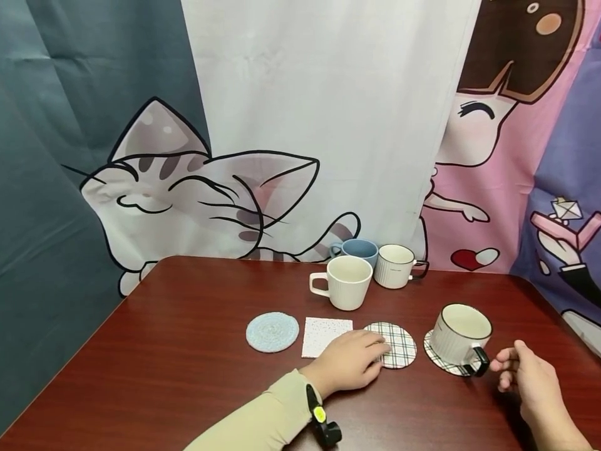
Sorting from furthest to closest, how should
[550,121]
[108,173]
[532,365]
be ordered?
[108,173] → [550,121] → [532,365]

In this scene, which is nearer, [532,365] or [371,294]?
[532,365]

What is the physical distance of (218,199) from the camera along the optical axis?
0.729 m

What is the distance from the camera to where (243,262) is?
853 mm

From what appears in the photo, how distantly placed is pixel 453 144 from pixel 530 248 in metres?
0.353

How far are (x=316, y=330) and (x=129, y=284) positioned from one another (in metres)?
0.464

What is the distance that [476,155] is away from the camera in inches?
24.13

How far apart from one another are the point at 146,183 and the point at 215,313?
36.3 cm

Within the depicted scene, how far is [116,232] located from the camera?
676mm

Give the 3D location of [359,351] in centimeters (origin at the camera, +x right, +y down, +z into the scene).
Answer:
(10.0, 23.8, 49.5)

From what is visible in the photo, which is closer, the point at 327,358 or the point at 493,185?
the point at 327,358

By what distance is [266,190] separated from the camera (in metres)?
0.699

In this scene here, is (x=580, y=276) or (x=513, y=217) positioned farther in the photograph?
(x=513, y=217)

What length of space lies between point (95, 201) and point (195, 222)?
0.737 ft

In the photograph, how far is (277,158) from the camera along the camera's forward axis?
654mm

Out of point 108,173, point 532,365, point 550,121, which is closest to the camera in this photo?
point 532,365

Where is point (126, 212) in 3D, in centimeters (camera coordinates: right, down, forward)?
(-40.9, -3.3, 69.7)

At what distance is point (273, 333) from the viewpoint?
0.596 meters

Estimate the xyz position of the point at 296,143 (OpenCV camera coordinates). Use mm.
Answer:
(-8, -196, 631)

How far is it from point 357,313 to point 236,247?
1.223ft

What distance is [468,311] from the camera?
20.45 inches

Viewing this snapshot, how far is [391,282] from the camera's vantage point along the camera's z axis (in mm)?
707

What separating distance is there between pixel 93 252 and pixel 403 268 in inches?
26.06
